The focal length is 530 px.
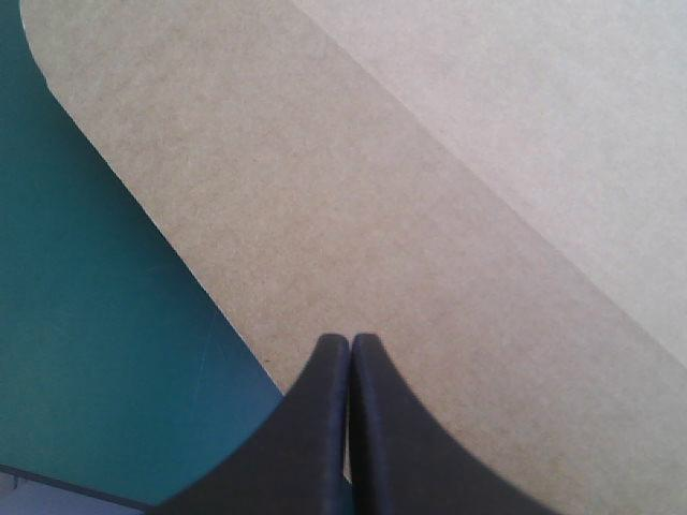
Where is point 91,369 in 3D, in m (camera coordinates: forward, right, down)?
(0.225, -0.105, 0.058)

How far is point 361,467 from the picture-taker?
86 millimetres

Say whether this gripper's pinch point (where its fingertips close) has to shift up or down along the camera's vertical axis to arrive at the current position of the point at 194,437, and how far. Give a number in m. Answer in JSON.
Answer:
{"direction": "down", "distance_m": 0.049}

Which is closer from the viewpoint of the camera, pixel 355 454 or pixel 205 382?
pixel 355 454

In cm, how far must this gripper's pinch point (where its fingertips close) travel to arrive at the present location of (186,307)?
13.0

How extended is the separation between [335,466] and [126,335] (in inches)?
7.25

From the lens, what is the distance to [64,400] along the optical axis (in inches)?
8.71

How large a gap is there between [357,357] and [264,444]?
0.107ft

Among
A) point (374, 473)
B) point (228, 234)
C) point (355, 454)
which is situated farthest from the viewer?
point (228, 234)

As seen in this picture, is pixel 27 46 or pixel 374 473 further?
pixel 27 46

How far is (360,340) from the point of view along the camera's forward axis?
0.370 ft

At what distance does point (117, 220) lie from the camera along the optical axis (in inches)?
9.77

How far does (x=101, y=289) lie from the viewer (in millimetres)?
237

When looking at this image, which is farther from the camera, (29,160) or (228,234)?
(29,160)

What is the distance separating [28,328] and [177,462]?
89 millimetres

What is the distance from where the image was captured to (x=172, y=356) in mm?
225

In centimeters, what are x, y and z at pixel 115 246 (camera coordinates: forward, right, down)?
(24.4, -10.4, 0.6)

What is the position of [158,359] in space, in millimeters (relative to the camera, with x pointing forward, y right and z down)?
(224, -77, 54)

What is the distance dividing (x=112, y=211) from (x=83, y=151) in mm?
38

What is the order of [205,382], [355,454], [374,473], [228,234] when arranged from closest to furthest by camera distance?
[374,473] → [355,454] → [228,234] → [205,382]

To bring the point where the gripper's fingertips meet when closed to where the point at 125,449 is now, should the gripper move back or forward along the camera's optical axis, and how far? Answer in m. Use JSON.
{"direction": "forward", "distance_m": 0.091}

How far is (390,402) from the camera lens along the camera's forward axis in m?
0.088

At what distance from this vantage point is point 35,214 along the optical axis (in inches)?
9.92

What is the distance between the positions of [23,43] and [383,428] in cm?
30.1

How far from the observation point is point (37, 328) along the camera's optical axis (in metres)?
0.233

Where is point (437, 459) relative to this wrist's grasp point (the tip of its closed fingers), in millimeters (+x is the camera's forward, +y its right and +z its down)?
(-50, 11, -1)

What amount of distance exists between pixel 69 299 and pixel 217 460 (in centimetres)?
9.7
